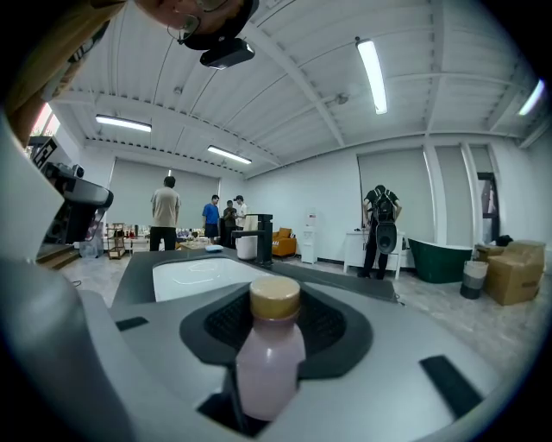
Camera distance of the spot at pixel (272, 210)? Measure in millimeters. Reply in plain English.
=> The distance from the camera to the spot at pixel (272, 210) is 4089 millimeters.
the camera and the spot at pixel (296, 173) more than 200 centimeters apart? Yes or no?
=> yes
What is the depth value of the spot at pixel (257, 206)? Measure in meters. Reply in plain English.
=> The range from the camera to the spot at pixel (257, 206) is 4.507 meters.
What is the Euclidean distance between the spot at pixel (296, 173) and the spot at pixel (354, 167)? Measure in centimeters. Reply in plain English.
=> Measured point to point, the spot at pixel (296, 173) and the spot at pixel (354, 167) are 158.2 centimeters apart.
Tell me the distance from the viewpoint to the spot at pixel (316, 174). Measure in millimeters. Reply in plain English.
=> Seen from the camera, the spot at pixel (316, 174) lies at a depth of 3210 millimeters.
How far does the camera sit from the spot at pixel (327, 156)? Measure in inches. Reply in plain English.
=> The distance from the camera to the spot at pixel (327, 156) is 118.9 inches.
